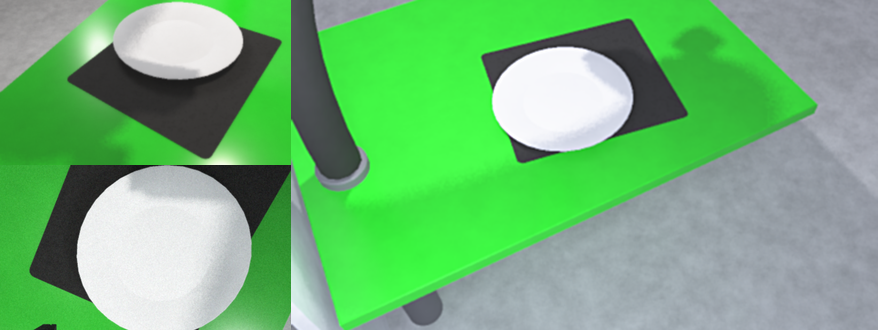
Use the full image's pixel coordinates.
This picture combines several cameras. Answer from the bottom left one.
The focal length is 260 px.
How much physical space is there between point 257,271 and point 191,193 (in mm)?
168

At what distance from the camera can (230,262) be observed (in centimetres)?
42.5

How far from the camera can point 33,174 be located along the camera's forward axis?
0.385 meters

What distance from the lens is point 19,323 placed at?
1.381 feet

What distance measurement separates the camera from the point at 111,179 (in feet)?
1.304

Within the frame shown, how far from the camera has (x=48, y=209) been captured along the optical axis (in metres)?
0.396

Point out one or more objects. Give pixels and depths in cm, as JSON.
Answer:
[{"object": "plate", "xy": [164, 250], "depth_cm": 42.0}]

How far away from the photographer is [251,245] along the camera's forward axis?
1.369ft

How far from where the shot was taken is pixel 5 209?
38.9 centimetres

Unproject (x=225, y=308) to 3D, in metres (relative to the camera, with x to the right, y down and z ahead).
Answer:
(0.124, 0.097, 0.431)

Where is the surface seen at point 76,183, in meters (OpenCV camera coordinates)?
(-0.104, -0.096, 0.393)

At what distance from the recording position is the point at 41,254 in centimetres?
40.5

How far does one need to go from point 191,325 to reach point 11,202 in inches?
13.52
